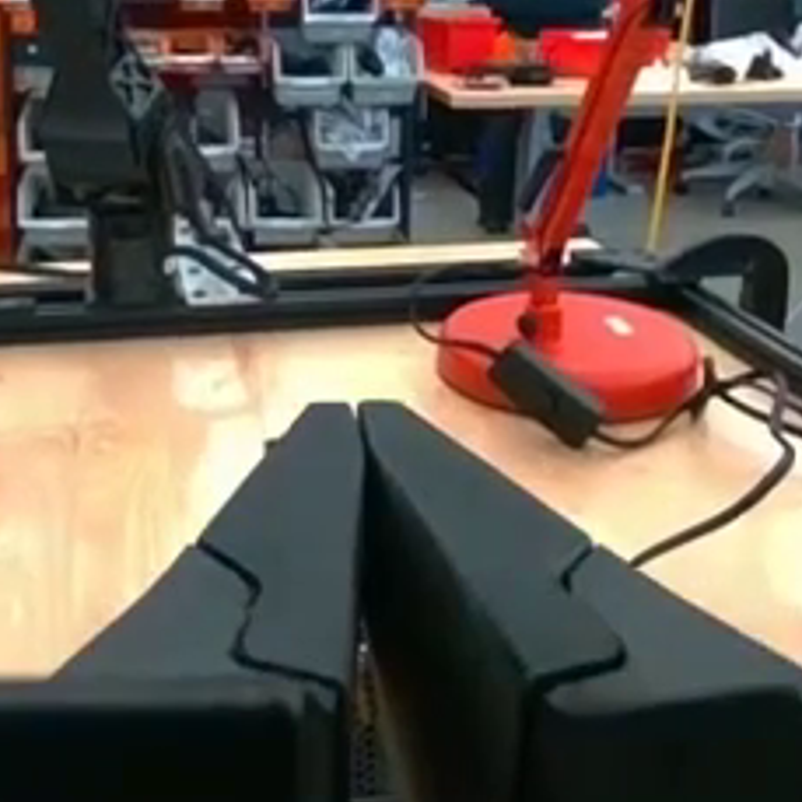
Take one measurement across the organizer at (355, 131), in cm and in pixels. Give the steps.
Physical size ~ 19.1 cm
Edge pixels: (309, 138), (397, 138)
Apparent size = 397 - 309 = 88 px
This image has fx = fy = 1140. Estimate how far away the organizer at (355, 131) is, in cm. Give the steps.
Depth = focal length * physical size / apparent size = 1140 * 19.1 / 88 = 247.4 cm
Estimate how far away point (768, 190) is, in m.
4.20
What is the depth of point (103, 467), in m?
0.58
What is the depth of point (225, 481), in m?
0.56
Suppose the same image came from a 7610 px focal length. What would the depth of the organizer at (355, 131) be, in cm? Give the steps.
Depth = focal length * physical size / apparent size = 7610 * 19.1 / 88 = 1651.7 cm
